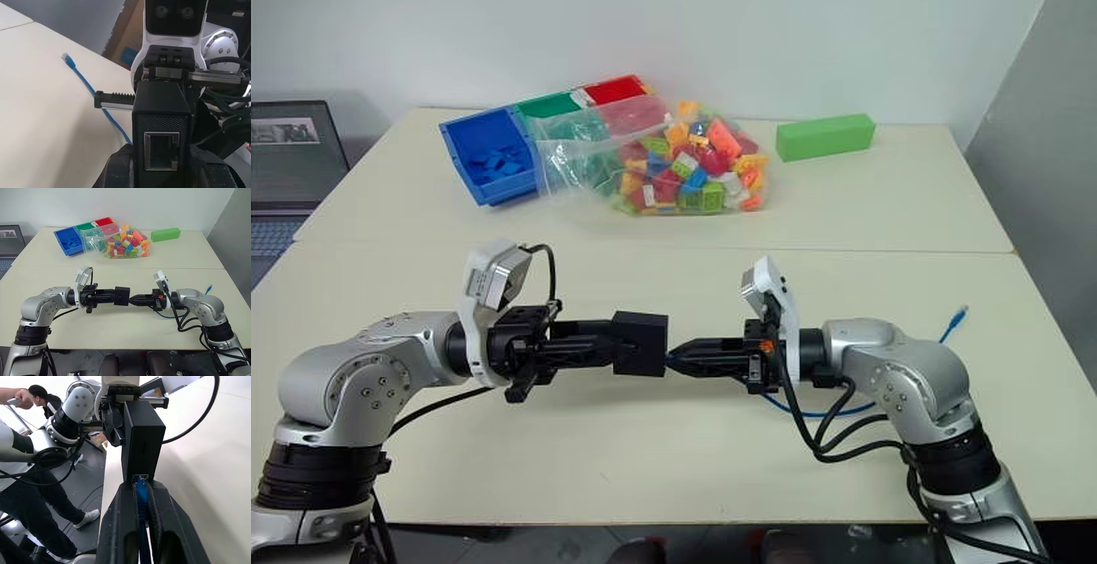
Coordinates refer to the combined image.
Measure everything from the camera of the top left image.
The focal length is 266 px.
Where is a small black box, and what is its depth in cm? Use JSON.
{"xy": [162, 152], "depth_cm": 8.7}
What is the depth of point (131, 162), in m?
0.085
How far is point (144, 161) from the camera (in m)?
0.087
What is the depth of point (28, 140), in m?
0.293
